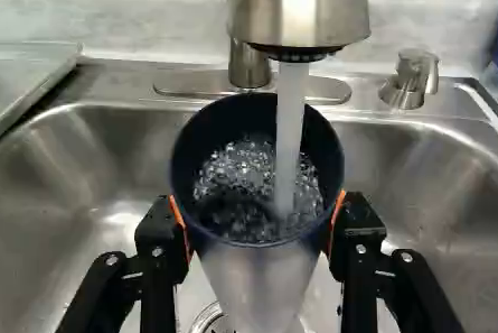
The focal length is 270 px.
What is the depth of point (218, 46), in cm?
40.5
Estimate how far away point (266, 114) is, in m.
0.147
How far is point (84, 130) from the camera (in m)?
0.358
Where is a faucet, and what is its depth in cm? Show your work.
Location: (404, 90)
Opposite edges: (399, 107), (428, 52)
Size in pixels = sqrt((428 - 399)**2 + (107 - 52)**2) = 62 px
Real size ~ 7.0 cm
Distance = focal length * real size / size in pixels = 270 * 7.0 / 62 = 30.5 cm
